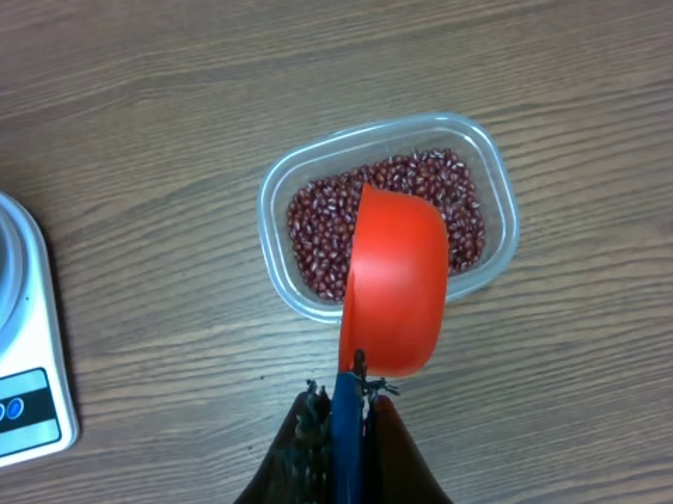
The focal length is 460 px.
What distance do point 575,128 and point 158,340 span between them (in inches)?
14.48

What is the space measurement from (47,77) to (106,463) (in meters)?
0.323

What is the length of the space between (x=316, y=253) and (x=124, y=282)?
0.164m

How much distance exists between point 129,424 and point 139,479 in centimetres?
4.0

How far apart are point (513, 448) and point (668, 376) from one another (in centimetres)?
12.5

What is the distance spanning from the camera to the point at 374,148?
30.1 centimetres

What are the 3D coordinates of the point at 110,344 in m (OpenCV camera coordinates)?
(-0.174, 0.072, 0.361)

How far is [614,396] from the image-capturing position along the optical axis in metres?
0.320

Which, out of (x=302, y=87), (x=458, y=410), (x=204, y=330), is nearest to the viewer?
(x=458, y=410)

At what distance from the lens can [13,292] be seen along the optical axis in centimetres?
33.9

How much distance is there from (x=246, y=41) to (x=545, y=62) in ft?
0.822

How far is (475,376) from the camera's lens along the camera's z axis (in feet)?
1.088

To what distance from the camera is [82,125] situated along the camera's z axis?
0.392m

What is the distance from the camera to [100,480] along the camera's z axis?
0.346 meters

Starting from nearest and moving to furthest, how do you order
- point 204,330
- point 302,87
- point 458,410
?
point 458,410 → point 204,330 → point 302,87

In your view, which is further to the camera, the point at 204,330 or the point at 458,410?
the point at 204,330

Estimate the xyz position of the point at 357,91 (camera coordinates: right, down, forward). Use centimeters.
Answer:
(1.8, -13.2, 37.4)

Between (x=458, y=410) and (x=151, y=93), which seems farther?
(x=151, y=93)

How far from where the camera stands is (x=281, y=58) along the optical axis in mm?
385

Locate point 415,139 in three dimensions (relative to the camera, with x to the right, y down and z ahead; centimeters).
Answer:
(5.3, -7.5, 30.1)

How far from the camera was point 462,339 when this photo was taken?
0.337 m

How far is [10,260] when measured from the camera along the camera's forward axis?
33.8 cm
